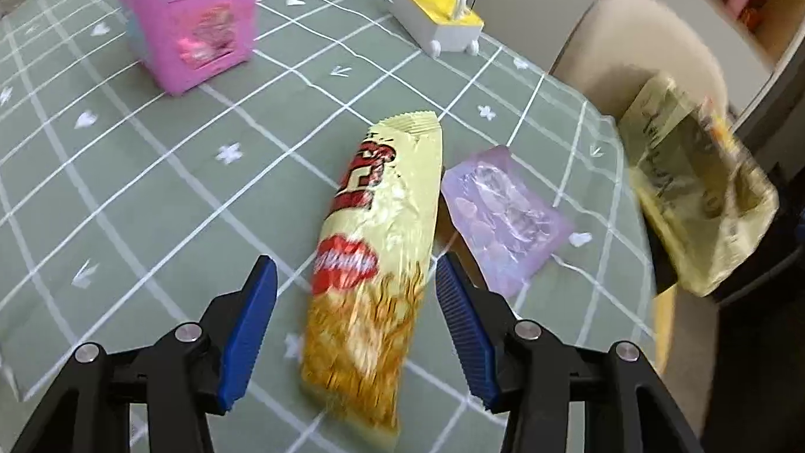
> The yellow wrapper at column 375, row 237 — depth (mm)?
141 millimetres
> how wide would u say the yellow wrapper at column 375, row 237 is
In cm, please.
4.4 centimetres
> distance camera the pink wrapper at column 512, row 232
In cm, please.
18.4 centimetres
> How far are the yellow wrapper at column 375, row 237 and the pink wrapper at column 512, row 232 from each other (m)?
0.090 metres
